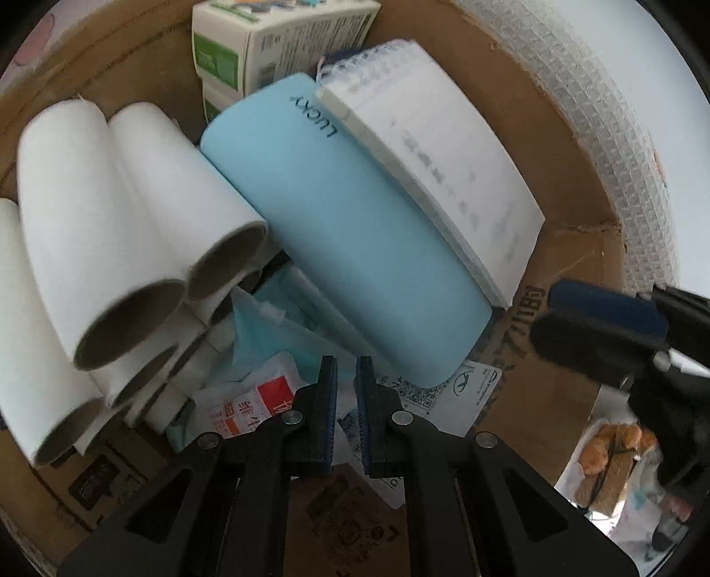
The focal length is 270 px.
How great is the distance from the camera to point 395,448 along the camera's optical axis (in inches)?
2.71

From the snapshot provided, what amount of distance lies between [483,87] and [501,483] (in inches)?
7.47

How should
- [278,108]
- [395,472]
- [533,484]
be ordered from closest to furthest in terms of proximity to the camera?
[533,484] → [395,472] → [278,108]

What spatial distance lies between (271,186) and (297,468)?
0.105m

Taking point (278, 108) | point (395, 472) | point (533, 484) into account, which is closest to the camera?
point (533, 484)

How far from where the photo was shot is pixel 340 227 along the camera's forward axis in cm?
11.5

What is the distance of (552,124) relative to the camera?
0.335ft

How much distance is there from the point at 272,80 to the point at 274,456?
15.6 cm

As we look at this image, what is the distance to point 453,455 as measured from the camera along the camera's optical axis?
0.064 m

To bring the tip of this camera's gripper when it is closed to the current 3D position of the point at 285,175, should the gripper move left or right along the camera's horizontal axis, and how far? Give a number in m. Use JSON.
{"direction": "left", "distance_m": 0.026}

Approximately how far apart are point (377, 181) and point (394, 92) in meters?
0.047

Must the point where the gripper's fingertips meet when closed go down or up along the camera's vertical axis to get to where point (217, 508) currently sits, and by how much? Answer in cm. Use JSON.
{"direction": "down", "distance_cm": 2.0}

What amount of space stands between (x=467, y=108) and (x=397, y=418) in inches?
6.19

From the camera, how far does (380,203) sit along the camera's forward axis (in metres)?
0.119

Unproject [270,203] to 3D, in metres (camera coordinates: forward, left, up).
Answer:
(0.107, 0.033, 0.039)

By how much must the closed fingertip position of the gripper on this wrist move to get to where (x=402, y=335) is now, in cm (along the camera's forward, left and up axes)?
(-0.2, -2.7, 1.6)

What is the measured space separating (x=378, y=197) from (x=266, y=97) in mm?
74

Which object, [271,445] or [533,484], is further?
[271,445]

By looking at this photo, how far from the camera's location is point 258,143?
101 millimetres

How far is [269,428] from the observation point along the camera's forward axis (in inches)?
2.86

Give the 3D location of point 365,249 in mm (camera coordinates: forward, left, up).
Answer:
(118, -8, 20)

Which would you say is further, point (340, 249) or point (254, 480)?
point (340, 249)

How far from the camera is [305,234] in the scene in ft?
0.371

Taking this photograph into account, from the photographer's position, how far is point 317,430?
0.250 ft

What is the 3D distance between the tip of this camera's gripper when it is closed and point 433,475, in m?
0.080

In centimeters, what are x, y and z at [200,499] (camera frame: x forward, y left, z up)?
(4.3, 3.4, -4.7)

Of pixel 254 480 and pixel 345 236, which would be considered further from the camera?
pixel 345 236
